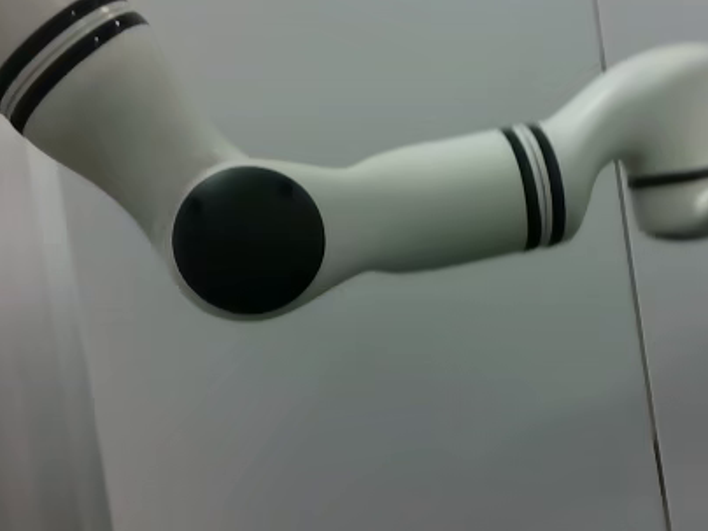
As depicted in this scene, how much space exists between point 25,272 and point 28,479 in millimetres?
634

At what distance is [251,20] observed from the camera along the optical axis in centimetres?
76.2

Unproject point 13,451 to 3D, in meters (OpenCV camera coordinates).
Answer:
(-0.968, 0.531, 3.156)

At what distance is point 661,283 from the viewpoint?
74.1 centimetres

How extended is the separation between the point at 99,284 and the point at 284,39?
0.22 meters

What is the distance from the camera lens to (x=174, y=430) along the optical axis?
0.77 metres

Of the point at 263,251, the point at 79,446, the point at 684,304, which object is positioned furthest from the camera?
the point at 79,446

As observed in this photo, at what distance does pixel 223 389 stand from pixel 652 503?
31.6cm

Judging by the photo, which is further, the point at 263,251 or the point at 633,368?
the point at 633,368

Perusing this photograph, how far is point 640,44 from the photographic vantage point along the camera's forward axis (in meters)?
0.74

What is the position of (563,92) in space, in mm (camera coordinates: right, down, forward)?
(149, -124, 745)

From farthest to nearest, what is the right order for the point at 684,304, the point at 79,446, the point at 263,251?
the point at 79,446 > the point at 684,304 > the point at 263,251

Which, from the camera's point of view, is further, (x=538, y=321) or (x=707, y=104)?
(x=538, y=321)

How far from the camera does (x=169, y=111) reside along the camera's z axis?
0.45 m

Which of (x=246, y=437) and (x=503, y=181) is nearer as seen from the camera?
(x=503, y=181)

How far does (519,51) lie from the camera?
2.452ft

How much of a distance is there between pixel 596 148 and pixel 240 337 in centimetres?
36.6

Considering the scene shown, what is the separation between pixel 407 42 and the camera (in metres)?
0.75

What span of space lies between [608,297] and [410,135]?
182 mm

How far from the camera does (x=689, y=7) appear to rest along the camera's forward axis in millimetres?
738

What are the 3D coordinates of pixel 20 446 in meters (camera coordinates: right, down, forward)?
(-0.962, 0.524, 3.199)

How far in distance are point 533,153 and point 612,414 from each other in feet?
1.12

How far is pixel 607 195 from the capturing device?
74.4 centimetres
